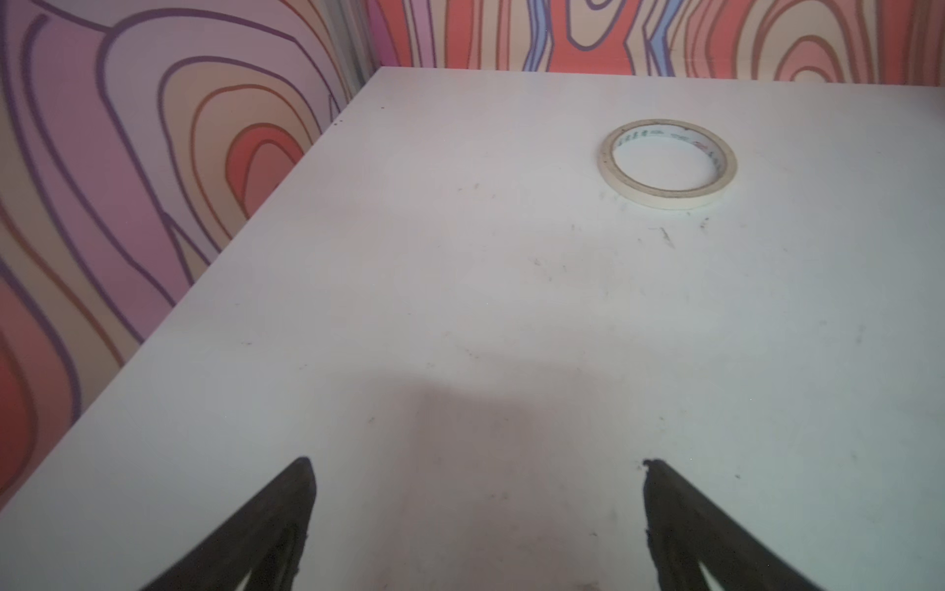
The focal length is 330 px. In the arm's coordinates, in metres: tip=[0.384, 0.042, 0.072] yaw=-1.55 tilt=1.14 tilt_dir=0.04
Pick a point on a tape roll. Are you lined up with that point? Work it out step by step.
Tape roll: at (647, 195)
Spot straight below the gripper: (482, 508)
Gap right in the image ~ 0.119 m
Gap up in the image ~ 0.169 m
Image right, in the arm's axes = (cos(yaw), sin(yaw)) = (cos(-1.55), sin(-1.55)) = (0.021, -1.000)
Image up, in the arm's axes = (-sin(yaw), cos(yaw)) = (1.000, 0.021)
Move = gap right * image right + gap up * image up = 0.119 * (0.021, -1.000) + 0.169 * (1.000, 0.021) = (0.171, -0.115) m
New position = tip + move = (0.384, 0.042) + (0.171, -0.115) = (0.555, -0.073) m
Length of the move = sqrt(0.171**2 + (-0.115)**2) = 0.206 m
Lined up (within 0.02 m)? 0.206 >= 0.02, so no
